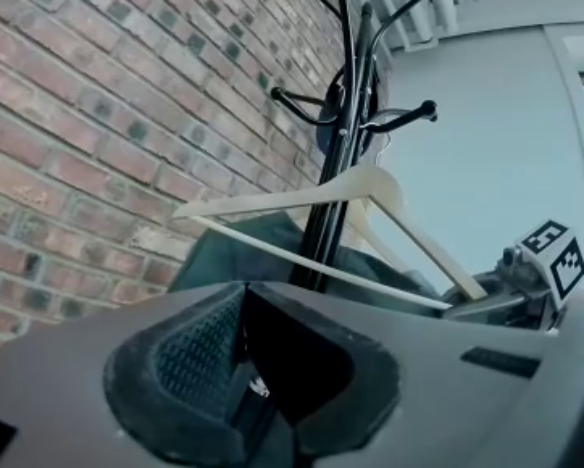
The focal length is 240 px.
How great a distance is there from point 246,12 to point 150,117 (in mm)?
397

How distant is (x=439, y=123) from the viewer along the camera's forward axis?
1.183 m

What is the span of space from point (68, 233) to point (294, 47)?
76.9 cm

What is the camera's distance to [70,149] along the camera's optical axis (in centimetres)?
26.8

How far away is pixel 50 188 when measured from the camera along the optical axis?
0.262 m

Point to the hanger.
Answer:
(373,196)

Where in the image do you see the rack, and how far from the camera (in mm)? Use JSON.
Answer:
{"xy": [347, 123], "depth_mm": 358}

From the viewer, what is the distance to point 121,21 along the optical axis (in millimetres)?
250

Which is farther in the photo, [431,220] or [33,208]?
[431,220]

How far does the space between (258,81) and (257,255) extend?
1.445 feet

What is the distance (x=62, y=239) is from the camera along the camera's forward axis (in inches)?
11.72

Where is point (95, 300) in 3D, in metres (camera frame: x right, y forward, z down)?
(-0.342, 0.368, 0.145)

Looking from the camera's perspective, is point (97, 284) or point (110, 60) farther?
point (97, 284)

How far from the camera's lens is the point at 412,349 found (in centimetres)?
6.1

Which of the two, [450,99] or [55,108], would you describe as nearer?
[55,108]

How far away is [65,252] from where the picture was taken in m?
0.307

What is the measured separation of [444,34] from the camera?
3.324ft

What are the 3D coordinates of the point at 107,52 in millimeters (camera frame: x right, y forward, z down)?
(-306, 255, -291)

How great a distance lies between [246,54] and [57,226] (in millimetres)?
560
